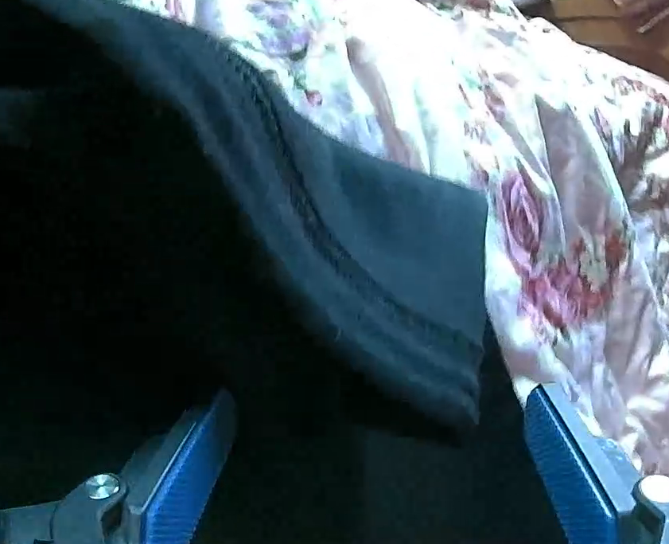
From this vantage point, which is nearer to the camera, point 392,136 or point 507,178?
point 392,136

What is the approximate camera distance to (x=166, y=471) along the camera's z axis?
0.08 metres

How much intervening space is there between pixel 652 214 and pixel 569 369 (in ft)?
2.79

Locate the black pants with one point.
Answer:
(32, 240)

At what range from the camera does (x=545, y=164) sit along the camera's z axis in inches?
14.50

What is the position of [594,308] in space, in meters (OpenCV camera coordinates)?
(0.261, 0.039, 0.443)

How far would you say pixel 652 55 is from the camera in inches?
48.03

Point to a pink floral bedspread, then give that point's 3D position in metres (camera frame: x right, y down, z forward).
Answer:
(589,191), at (0.249, -0.078, 0.429)

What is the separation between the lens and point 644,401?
489mm

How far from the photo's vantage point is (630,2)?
114.5cm

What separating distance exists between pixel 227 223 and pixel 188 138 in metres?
0.02

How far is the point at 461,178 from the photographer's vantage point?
0.24m

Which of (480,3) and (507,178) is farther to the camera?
(480,3)

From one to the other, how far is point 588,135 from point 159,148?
45.6cm

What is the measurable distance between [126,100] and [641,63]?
1683 mm

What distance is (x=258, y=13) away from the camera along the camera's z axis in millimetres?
169

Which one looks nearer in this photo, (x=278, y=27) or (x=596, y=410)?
(x=278, y=27)

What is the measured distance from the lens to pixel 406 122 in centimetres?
21.8

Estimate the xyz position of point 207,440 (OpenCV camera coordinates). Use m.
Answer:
(-0.027, 0.035, 0.096)
